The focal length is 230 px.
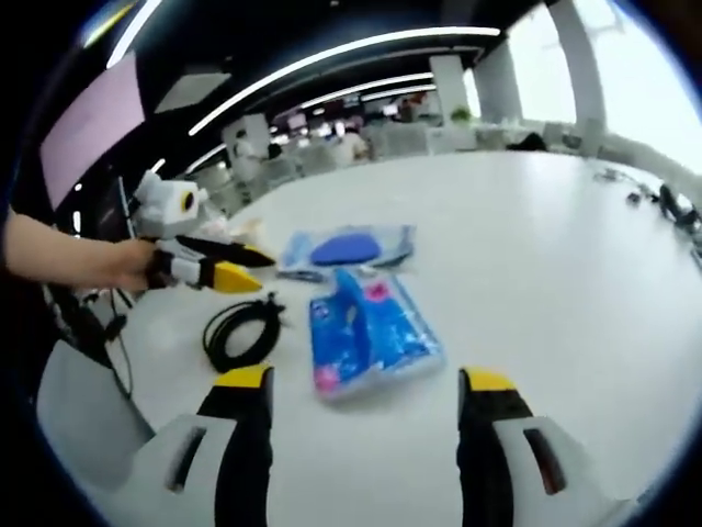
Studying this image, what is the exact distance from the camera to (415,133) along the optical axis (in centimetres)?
190.6

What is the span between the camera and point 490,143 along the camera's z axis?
2.640 m

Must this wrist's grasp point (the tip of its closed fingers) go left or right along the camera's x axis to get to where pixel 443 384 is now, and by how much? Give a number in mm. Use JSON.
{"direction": "right", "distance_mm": 52}

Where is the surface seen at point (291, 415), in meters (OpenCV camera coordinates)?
(-0.059, 0.123, 0.159)

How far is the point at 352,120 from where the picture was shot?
9.626ft

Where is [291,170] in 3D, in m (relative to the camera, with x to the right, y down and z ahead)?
(-0.971, -1.330, 2.894)

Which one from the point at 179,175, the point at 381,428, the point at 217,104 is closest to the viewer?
the point at 381,428

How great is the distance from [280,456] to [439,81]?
612.2 cm

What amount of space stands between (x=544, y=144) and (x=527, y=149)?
0.225 meters

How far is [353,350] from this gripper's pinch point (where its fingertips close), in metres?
0.071

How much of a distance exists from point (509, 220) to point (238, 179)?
3.885m

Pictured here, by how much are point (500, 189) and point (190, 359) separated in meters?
0.669

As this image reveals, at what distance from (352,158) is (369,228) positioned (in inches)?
103.00

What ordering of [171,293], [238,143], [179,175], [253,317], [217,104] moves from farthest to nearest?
[179,175]
[217,104]
[238,143]
[171,293]
[253,317]

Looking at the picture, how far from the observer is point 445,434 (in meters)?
0.121

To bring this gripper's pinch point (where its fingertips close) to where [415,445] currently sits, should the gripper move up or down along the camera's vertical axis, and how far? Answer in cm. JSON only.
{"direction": "down", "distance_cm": 6.5}

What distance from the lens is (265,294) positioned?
0.319 meters

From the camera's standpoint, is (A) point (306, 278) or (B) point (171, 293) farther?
(B) point (171, 293)

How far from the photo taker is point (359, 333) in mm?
198

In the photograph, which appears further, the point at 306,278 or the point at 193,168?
the point at 193,168

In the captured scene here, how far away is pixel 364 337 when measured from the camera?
18.7cm

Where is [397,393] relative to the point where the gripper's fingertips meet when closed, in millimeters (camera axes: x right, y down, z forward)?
(16, 42, 32)

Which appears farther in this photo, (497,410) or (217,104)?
(217,104)

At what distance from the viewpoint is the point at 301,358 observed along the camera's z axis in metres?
0.210

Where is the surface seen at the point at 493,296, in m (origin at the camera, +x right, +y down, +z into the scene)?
(0.136, 0.030, 0.213)

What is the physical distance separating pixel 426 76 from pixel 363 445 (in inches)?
243.54

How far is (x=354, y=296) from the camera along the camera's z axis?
0.728 ft
